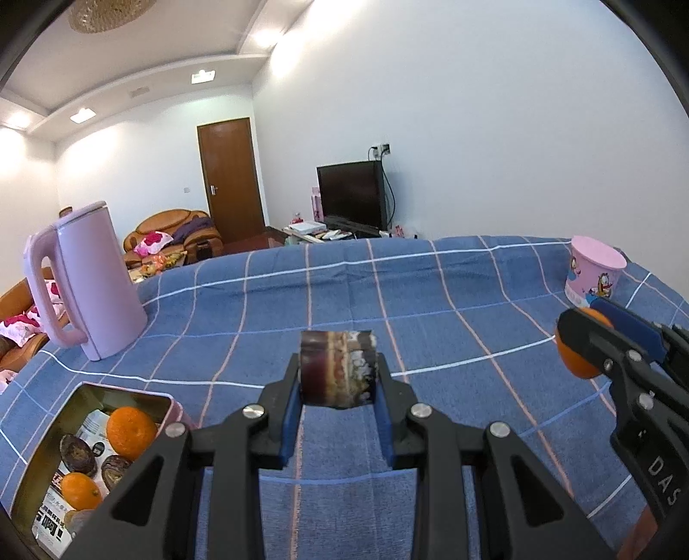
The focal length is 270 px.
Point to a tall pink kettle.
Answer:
(92,280)

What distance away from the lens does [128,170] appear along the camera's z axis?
2.673 meters

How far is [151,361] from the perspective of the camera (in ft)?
0.846

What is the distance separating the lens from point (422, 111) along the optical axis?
3.645 ft

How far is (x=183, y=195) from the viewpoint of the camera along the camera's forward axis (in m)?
3.307

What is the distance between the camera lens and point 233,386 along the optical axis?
222 millimetres

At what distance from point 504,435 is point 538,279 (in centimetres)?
36.6

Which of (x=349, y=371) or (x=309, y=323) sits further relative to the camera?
(x=309, y=323)

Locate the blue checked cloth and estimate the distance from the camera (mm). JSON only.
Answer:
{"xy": [430, 301], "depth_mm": 315}

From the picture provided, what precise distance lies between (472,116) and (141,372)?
1408mm

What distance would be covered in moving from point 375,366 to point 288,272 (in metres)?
0.271

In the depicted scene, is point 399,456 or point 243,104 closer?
point 399,456

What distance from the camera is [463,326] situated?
268mm

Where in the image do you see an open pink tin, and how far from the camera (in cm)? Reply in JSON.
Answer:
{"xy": [122, 393], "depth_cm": 15.9}

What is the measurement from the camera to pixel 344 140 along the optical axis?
70.49 inches

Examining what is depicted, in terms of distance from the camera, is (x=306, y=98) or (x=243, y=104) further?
(x=243, y=104)

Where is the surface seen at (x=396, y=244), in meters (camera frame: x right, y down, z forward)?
(0.083, -0.070, 0.355)

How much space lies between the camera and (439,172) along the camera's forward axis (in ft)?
3.935

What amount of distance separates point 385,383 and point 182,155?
14.340 feet

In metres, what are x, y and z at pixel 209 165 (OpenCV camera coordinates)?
(-1.971, -2.003, 3.381)
